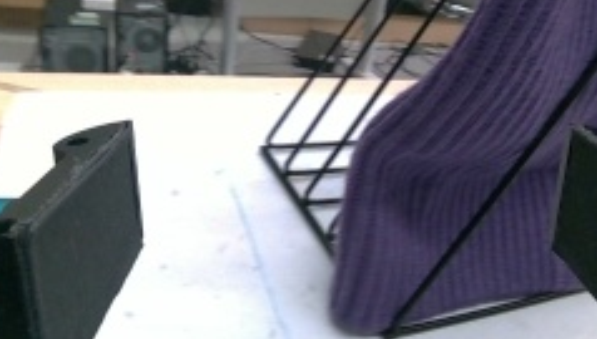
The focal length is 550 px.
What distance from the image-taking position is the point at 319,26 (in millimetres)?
2772

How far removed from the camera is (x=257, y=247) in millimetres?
276

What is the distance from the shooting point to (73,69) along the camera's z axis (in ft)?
4.741

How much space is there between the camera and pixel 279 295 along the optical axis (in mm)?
250

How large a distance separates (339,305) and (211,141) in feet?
0.551

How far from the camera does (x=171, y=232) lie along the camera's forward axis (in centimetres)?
27.7

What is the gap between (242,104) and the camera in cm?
41.6

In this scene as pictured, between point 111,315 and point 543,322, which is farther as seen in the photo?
point 543,322

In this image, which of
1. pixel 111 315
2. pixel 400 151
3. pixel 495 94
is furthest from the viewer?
pixel 111 315

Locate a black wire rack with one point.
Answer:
(415, 53)

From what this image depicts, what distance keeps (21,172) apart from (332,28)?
2.572m

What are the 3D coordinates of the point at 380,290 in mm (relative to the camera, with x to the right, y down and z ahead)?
(33, 49, 226)

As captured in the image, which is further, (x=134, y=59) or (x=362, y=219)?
(x=134, y=59)

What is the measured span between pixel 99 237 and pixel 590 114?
211 millimetres

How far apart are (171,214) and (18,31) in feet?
7.857

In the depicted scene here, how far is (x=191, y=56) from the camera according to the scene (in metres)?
2.169

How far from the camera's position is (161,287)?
24.4 cm

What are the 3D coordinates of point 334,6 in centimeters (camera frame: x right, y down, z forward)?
(13.9, -62.6, 204.9)
